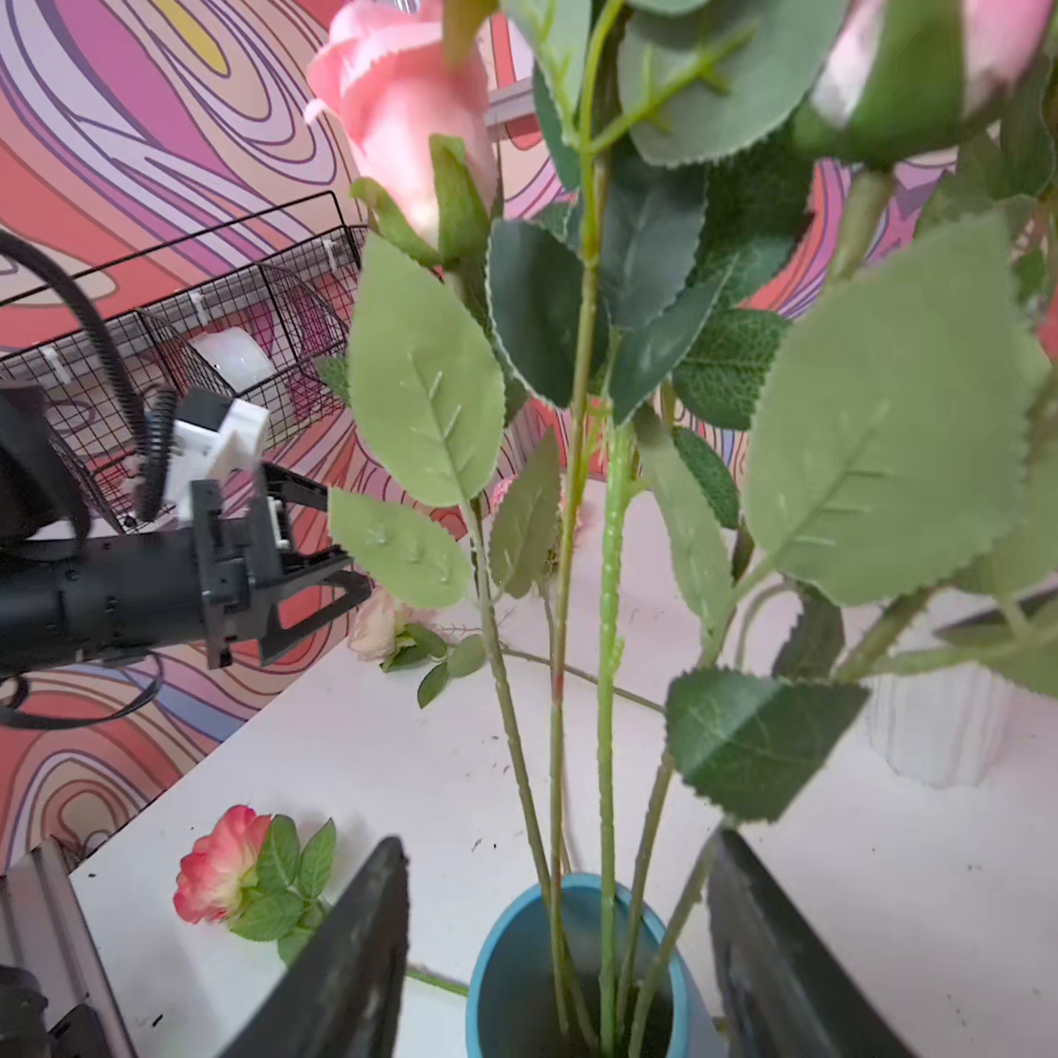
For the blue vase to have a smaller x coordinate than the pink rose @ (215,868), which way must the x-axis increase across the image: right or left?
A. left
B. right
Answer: A
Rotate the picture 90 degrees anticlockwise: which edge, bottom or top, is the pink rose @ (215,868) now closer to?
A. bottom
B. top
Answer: A
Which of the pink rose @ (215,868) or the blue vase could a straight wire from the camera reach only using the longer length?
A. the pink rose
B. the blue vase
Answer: A
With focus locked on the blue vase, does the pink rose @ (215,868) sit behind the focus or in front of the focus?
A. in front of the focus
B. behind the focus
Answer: B
